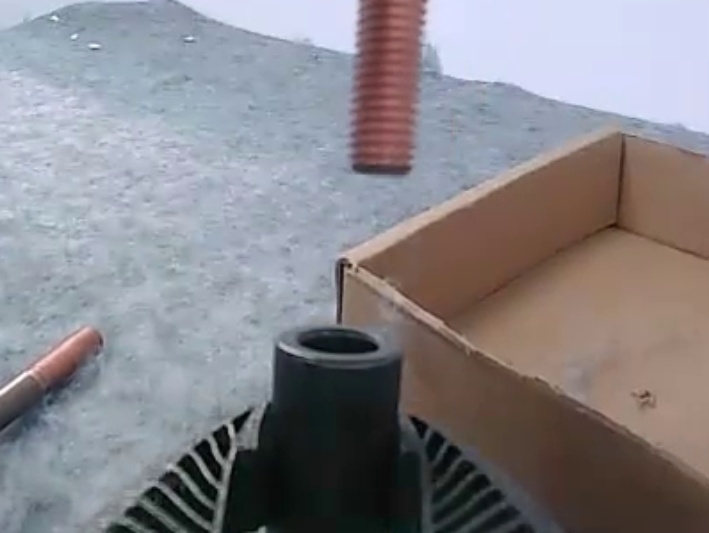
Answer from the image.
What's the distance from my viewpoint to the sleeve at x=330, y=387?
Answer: 0.111 m
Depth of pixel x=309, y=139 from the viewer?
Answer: 0.420 m
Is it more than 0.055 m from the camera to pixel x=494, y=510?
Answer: yes
